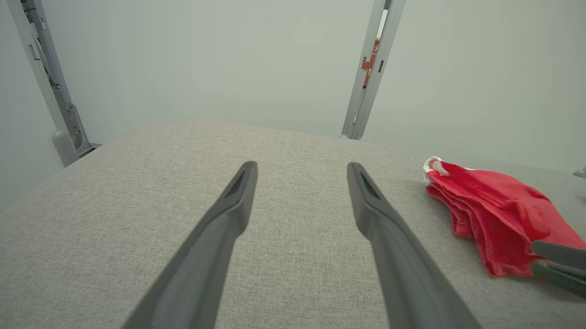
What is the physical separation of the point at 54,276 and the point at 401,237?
27.1 cm

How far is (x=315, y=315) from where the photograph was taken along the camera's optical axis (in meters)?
0.177

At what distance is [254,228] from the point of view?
0.774 ft

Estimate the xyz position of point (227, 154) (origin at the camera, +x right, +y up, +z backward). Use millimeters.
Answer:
(-103, 5, -353)

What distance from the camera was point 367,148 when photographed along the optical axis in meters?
0.430

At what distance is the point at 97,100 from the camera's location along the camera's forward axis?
0.775m

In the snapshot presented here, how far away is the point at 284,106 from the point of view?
760 millimetres

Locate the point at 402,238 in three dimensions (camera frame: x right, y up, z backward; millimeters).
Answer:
(33, -25, -67)

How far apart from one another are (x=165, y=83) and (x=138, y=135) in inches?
17.01

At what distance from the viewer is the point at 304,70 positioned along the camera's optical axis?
0.700 meters

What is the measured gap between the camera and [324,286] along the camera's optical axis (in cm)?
19.5

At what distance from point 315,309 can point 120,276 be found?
168 millimetres

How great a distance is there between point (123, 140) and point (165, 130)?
0.225 feet

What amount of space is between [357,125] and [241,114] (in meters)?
0.411

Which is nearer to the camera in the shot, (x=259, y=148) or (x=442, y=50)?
(x=259, y=148)

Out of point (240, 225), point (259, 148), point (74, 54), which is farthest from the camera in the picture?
point (74, 54)

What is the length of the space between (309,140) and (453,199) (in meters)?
0.250

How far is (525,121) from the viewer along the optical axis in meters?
0.741

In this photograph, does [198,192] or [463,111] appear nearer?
[198,192]

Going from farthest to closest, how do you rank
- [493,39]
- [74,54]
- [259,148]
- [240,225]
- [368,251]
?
[74,54] → [493,39] → [259,148] → [368,251] → [240,225]

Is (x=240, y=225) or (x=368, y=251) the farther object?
(x=368, y=251)

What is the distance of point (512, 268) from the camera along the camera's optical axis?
20.5cm

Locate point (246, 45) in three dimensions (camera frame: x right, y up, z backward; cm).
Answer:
(-14.0, 33.8, -67.2)
